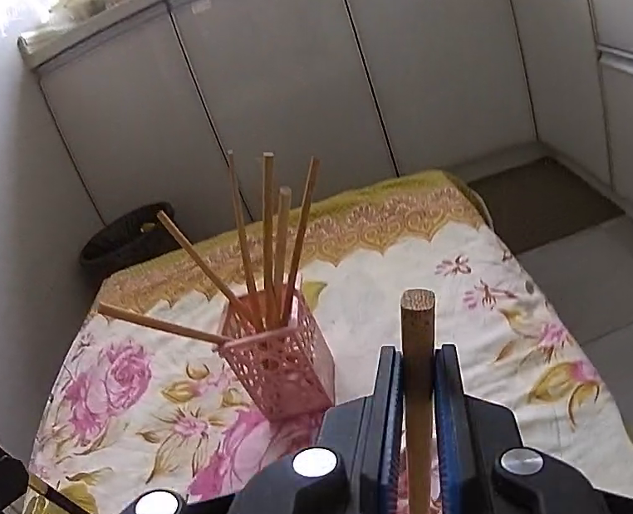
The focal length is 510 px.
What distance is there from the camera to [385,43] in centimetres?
115.4

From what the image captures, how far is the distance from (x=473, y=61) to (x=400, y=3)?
241 mm

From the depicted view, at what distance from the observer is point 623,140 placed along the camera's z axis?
83.8cm

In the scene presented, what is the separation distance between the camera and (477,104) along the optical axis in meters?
1.241

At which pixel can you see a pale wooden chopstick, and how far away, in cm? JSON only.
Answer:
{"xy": [416, 338], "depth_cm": 12.4}

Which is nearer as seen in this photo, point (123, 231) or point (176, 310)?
point (176, 310)

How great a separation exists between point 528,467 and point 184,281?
0.712 metres

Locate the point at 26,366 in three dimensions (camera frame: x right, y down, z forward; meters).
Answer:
(-0.567, 0.208, 0.856)

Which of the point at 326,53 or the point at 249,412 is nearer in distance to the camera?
the point at 249,412

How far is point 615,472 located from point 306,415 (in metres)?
0.272

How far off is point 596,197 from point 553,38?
0.405 meters

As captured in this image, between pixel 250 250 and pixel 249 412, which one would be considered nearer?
pixel 249 412

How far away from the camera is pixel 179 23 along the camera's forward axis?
1.105m

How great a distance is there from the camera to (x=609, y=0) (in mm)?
690

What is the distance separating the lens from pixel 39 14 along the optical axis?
1189 mm

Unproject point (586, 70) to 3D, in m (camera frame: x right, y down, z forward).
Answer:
(0.532, -0.382, 0.882)

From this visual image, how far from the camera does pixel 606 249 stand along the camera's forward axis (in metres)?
0.937

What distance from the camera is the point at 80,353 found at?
0.686 metres
